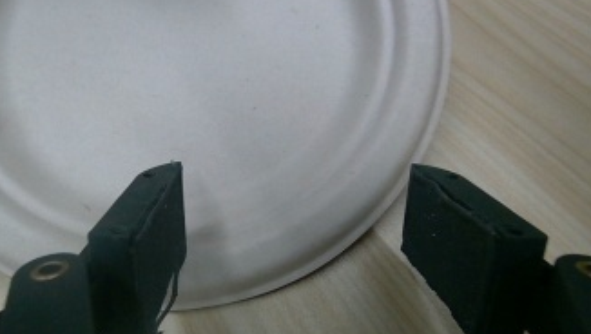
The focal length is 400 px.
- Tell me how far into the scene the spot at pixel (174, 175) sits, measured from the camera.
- 8.6 cm
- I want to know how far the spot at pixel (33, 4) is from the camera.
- 14.1 cm
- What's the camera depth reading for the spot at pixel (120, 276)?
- 6.4 cm
